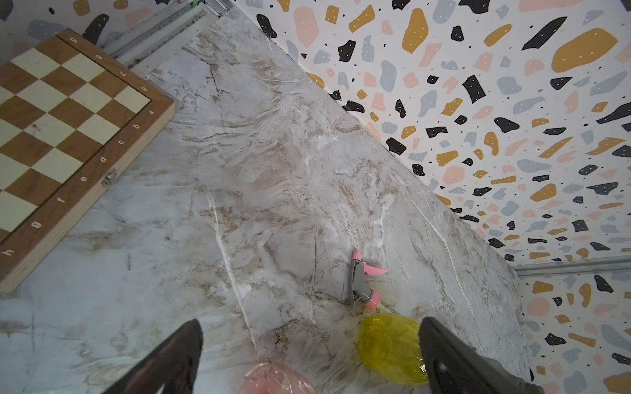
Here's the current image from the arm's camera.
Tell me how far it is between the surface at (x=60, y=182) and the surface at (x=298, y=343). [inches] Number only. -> 12.6
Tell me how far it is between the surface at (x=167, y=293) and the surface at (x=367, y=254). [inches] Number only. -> 12.8
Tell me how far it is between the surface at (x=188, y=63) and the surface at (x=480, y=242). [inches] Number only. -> 33.8
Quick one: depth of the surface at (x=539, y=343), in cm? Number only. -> 65.9
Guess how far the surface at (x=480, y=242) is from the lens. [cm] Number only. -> 68.4
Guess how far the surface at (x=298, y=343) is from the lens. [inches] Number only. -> 12.3
